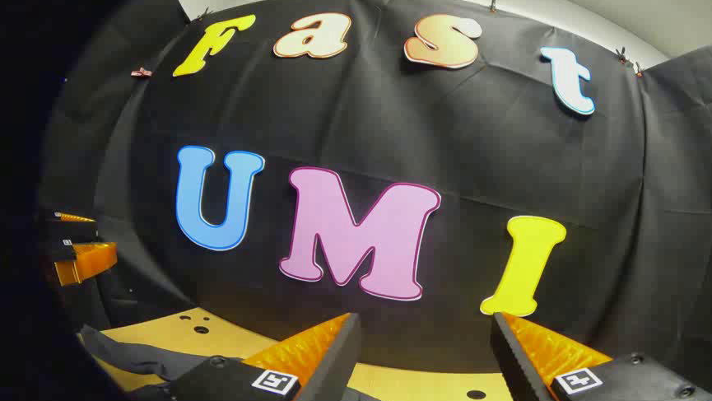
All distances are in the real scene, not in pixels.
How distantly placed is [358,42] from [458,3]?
0.41m

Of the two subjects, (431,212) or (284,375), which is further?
(431,212)

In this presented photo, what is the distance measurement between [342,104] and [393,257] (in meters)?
0.43

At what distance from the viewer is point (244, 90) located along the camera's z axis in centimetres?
65.9

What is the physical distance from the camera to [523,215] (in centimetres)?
52.0

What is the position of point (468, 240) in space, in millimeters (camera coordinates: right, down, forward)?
(248, 104, 544)

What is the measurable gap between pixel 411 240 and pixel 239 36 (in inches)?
35.14

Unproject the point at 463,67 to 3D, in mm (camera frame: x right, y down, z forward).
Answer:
(256, -402, 571)

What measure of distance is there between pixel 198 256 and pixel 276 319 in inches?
11.88

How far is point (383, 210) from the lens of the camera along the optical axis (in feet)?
1.89

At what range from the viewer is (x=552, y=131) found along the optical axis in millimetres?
518

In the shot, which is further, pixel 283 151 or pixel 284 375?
pixel 283 151

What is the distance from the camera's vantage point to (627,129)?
18.60 inches

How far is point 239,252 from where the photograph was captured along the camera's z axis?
662mm

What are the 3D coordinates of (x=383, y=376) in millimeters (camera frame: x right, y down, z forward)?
(38, 562, 594)

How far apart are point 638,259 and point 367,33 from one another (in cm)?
109.1

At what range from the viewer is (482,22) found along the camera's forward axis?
0.58m

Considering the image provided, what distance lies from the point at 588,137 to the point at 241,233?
0.99 metres

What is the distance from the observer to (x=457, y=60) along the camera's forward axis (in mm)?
577

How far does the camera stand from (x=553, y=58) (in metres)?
0.54

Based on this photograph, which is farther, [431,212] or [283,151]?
[283,151]
